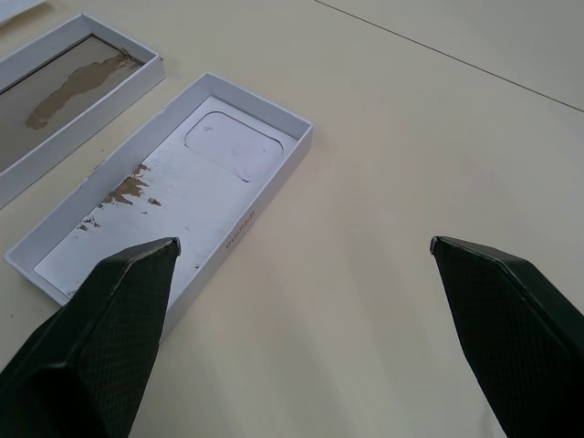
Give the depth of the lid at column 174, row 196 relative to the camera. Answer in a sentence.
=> The lid at column 174, row 196 has a depth from the camera of 25.1 centimetres.
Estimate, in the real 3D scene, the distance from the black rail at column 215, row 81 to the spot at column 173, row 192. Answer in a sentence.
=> I can't answer that: there isn't a black rail in the photo.
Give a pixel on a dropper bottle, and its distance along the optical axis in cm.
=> I can't find the dropper bottle in this picture.
